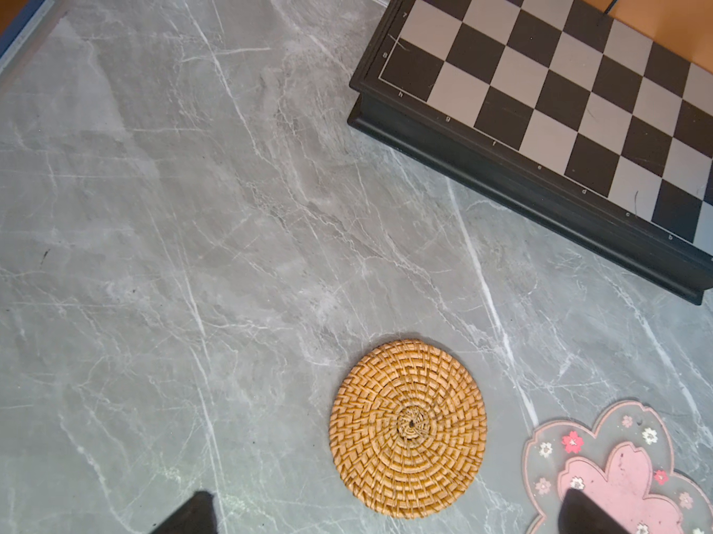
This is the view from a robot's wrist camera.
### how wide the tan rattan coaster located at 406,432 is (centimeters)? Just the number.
10.6

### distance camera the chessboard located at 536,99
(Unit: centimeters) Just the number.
25.6

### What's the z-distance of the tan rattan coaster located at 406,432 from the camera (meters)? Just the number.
0.238

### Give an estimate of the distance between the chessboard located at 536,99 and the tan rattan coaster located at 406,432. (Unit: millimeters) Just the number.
240

